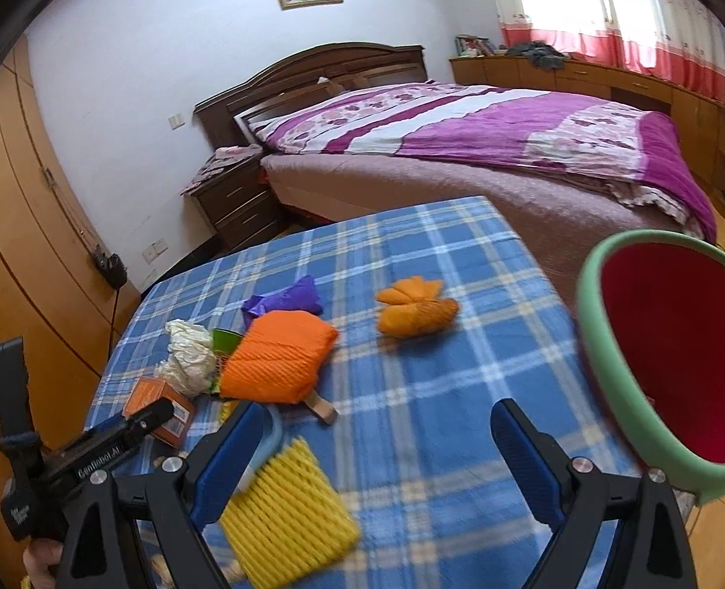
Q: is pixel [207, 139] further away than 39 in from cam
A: Yes.
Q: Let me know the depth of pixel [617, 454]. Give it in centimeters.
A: 11.2 cm.
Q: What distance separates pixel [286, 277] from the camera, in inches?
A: 13.5 in.
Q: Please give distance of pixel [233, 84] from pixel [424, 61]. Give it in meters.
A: 1.843 m.
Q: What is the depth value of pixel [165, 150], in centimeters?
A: 143.9 cm.
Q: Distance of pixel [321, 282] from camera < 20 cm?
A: No.
